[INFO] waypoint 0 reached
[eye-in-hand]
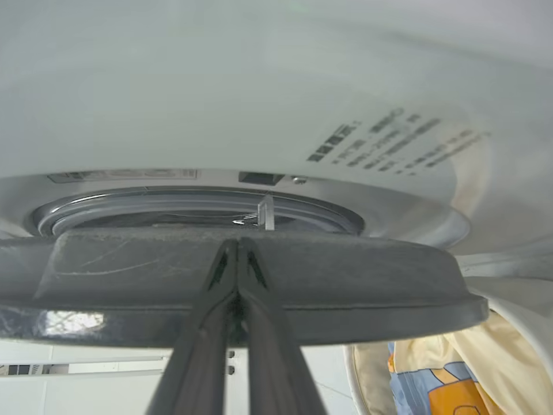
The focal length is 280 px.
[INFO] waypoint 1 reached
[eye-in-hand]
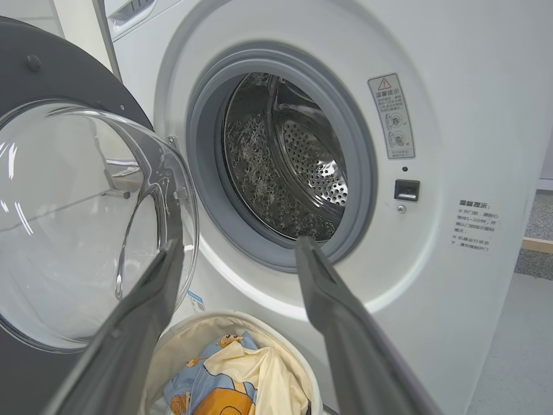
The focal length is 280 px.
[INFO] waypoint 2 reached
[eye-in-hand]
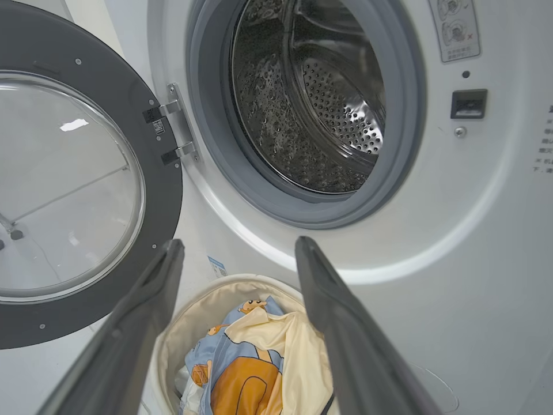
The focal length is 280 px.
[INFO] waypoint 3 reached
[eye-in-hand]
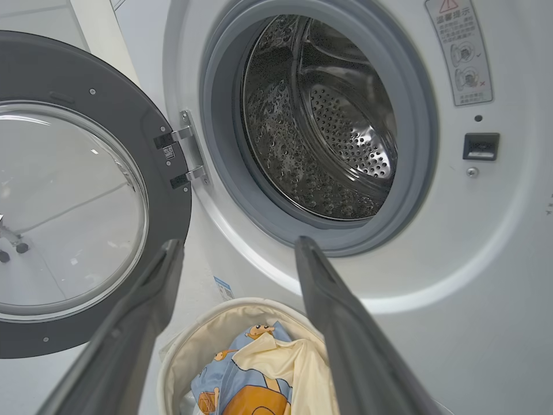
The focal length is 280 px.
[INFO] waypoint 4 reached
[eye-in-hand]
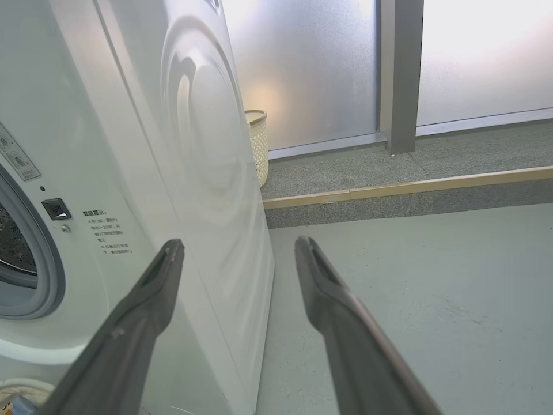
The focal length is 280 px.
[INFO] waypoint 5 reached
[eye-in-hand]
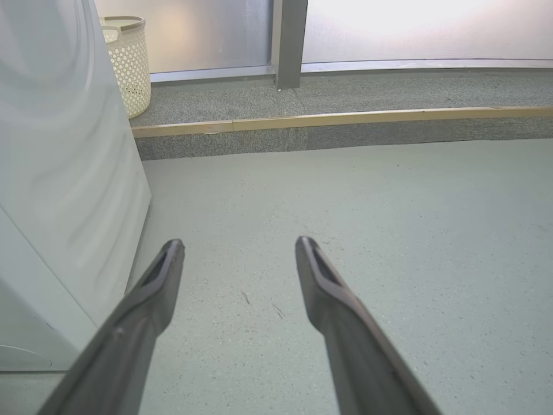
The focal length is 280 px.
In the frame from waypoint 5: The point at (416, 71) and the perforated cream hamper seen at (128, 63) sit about 42.0 inches from each other.
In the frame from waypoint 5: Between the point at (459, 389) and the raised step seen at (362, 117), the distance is 29.4 inches.
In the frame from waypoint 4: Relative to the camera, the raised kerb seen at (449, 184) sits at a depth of 36.2 inches.
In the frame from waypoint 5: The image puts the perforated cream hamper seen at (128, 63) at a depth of 29.0 inches.
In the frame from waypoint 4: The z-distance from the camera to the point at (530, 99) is 43.8 inches.
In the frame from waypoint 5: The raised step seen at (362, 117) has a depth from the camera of 37.4 inches.
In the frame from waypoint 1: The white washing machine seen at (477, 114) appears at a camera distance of 9.4 inches.
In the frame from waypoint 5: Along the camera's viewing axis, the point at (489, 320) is 22.5 inches out.
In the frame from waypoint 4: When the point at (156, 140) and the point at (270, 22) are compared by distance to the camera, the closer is the point at (156, 140).
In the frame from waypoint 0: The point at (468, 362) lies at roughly 13.0 inches from the camera.
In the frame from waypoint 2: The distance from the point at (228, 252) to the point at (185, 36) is 15.9 inches.
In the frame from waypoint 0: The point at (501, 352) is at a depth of 12.3 inches.
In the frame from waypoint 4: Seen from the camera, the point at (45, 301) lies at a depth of 12.9 inches.
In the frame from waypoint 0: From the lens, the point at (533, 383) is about 11.0 inches away.
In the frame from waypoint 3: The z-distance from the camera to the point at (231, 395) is 14.6 inches.
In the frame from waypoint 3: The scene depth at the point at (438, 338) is 13.2 inches.
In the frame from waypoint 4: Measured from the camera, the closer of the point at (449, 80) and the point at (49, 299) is the point at (49, 299).
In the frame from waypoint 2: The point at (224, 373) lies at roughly 14.4 inches from the camera.
